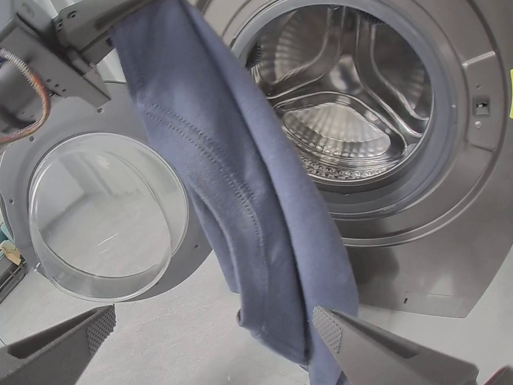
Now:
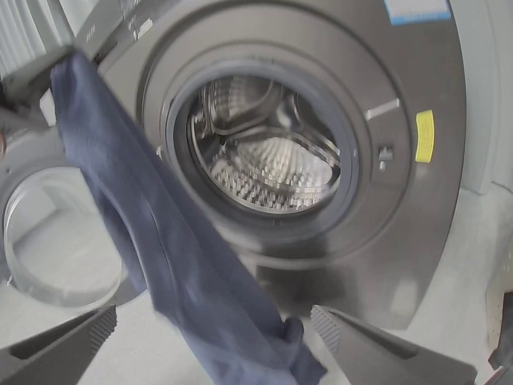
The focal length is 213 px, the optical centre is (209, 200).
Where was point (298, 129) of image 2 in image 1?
[354, 93]
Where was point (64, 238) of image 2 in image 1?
[97, 216]
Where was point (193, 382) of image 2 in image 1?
[238, 373]
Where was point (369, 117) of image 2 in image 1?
[466, 67]
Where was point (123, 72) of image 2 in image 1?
hidden
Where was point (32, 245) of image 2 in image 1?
[60, 225]
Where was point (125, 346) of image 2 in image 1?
[162, 333]
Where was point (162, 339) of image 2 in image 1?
[201, 326]
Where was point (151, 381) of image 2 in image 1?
[191, 372]
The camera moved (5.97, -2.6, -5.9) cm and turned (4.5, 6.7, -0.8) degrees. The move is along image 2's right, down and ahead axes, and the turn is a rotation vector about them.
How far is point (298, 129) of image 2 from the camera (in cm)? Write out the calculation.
Match in image 1: (354, 93)
Lens distortion: too large to triangulate
Estimated depth ≈ 52.3 cm
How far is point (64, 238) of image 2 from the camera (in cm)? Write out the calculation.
Match in image 1: (97, 216)
Lens distortion: too large to triangulate
Estimated depth ≈ 39.3 cm
